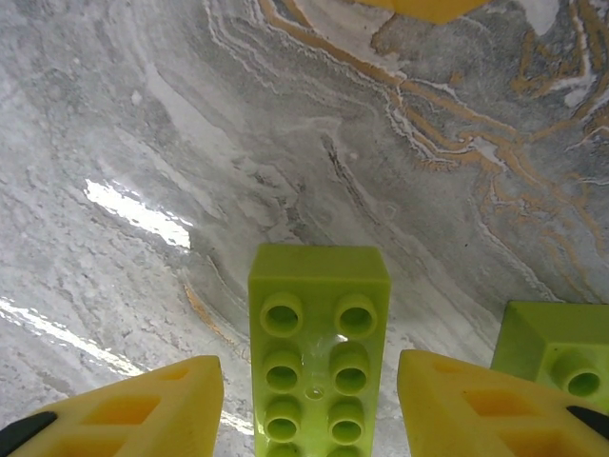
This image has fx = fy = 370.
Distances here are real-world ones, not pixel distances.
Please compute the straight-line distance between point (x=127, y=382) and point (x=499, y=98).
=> Around 10.2 cm
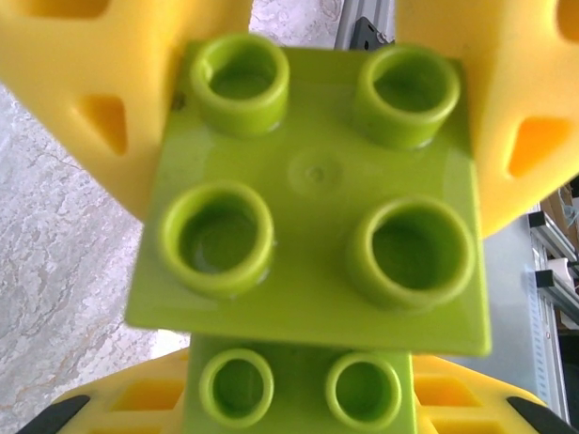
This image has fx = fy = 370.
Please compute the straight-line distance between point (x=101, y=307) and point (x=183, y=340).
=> Around 4.8 cm
